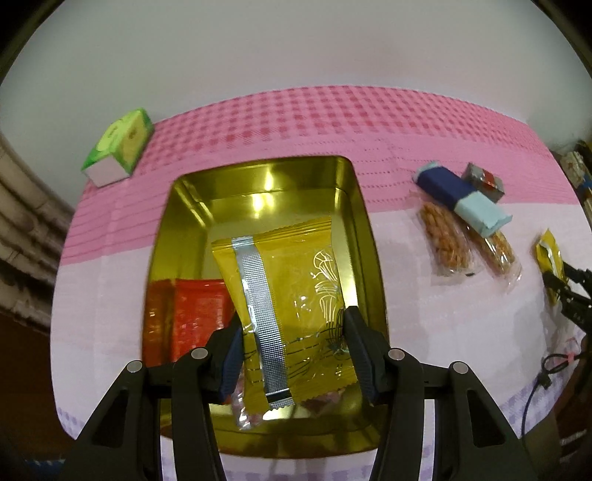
[request] Need depth of the spot at <464, 124> from the camera.
[reply] The depth is 11.5 inches.
[request] i need the depth for the spot at <118, 204>
[reply] That's 10.2 inches.
[request] How far is the spot at <336, 169> from me, looking through this camera?
[reply] Approximately 8.0 inches.
[request] How far away does the spot at <379, 311> sit from the point where this was shot?
[reply] That's 5.7 inches.
[request] Estimate depth: the spot at <480, 291>.
[reply] Roughly 6.9 inches.
[request] depth from camera for the spot at <274, 278>
[reply] Roughly 4.2 inches from the viewpoint.
[request] Work out how far the spot at <141, 226> is from the camera's viewpoint.
[reply] Close to 9.3 inches.
